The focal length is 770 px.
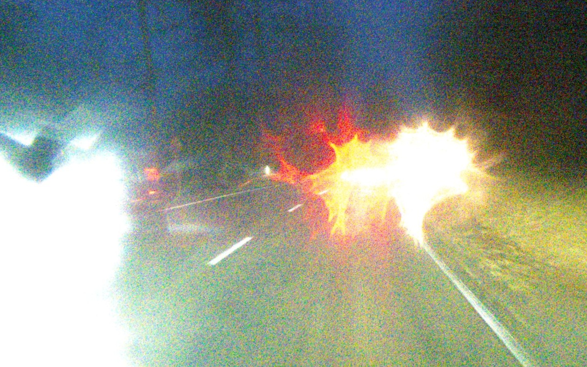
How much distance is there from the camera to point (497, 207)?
1726 centimetres

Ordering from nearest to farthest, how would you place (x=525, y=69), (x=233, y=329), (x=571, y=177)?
(x=233, y=329) → (x=571, y=177) → (x=525, y=69)

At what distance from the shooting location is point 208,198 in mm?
28889

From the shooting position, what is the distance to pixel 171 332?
22.1 ft

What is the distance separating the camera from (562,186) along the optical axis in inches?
594

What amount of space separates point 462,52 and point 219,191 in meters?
13.7

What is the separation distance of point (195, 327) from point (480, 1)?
2755cm

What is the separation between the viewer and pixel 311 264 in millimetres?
11219

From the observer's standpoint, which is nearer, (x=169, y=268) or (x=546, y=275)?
(x=546, y=275)

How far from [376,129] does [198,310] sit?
20.9 meters

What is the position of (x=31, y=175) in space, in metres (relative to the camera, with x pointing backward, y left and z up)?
(-10.02, 3.31, 0.10)

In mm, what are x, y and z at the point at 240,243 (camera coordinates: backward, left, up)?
(-13949, 957, -1015)

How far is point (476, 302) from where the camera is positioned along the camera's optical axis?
27.2ft

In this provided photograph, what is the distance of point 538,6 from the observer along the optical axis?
24240 millimetres

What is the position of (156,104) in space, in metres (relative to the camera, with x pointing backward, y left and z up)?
(-36.58, 6.45, 3.56)

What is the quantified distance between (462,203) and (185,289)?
555 inches

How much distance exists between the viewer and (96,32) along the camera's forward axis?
1407 inches

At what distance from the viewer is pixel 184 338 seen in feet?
22.5

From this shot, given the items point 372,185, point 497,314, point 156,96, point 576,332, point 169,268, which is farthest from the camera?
point 156,96

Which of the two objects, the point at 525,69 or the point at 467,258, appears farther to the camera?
the point at 525,69

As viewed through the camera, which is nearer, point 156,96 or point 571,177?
point 571,177

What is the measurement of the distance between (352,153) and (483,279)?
18.5m

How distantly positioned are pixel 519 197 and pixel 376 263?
6684 mm
